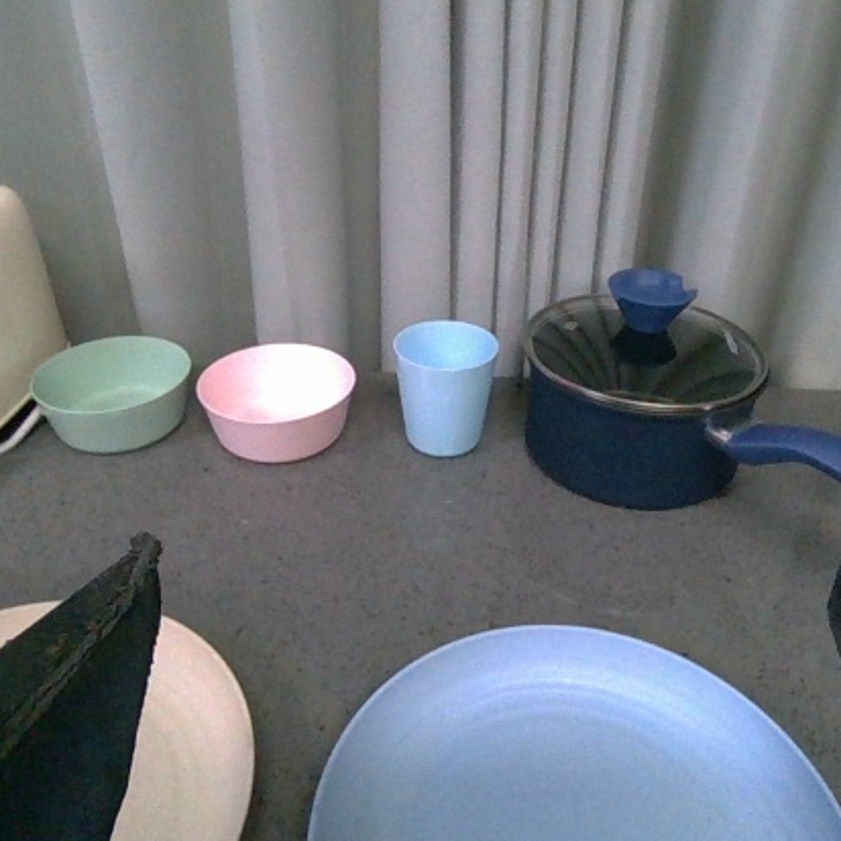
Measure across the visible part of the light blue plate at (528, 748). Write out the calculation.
Physical size ≈ 20.7 cm
Opposite edges: (334, 748), (797, 748)
Apparent size = 797 - 334 = 463 px
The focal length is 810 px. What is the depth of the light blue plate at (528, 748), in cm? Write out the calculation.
Distance = focal length · physical size / apparent size = 810 · 20.7 / 463 = 36.2 cm
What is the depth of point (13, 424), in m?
0.62
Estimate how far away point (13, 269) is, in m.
0.61
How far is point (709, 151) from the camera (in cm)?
61.4
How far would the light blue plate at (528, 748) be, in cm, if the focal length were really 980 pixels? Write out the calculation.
Distance = focal length · physical size / apparent size = 980 · 20.7 / 463 = 43.8 cm
